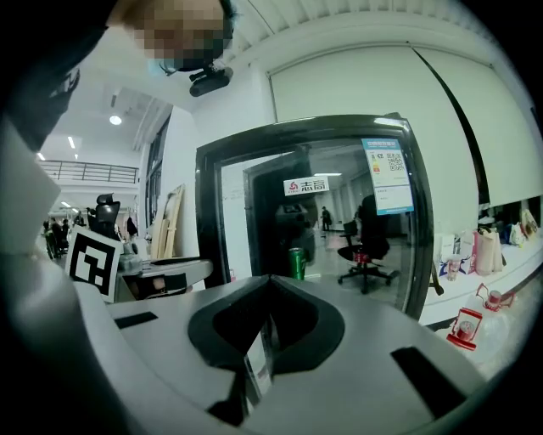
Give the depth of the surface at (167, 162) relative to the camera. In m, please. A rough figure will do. Around 1.78 meters.
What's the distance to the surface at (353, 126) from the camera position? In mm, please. Estimated at 145 millimeters.
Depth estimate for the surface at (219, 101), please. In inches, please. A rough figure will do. Looks like 46 inches.
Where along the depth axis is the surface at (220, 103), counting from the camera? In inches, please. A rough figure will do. Around 45 inches.
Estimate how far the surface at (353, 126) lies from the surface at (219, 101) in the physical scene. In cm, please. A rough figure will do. Roughly 174 centimeters.
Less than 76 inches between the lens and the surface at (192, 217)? yes
